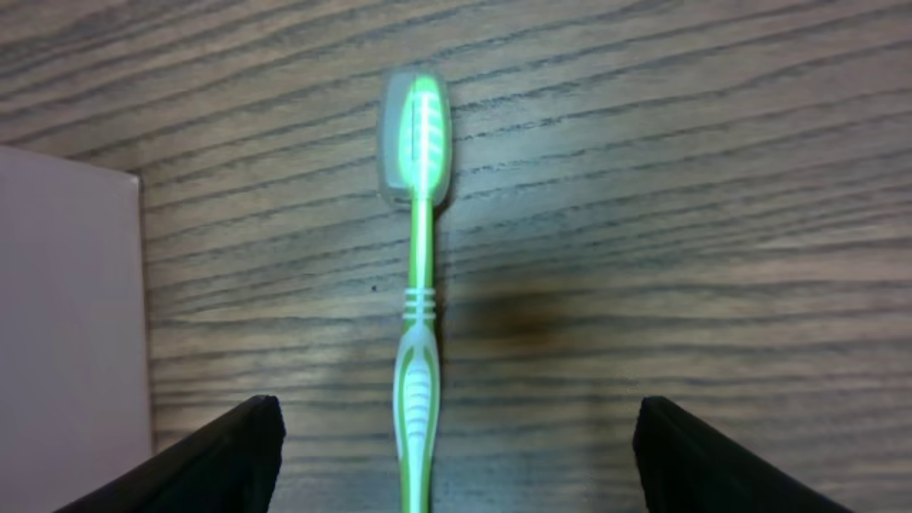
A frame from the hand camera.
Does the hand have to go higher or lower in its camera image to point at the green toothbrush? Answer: Up from the camera's view.
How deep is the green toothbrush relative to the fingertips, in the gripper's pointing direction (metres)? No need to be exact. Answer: Estimated 0.05 metres.
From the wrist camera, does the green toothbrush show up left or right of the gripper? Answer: Confirmed: left.
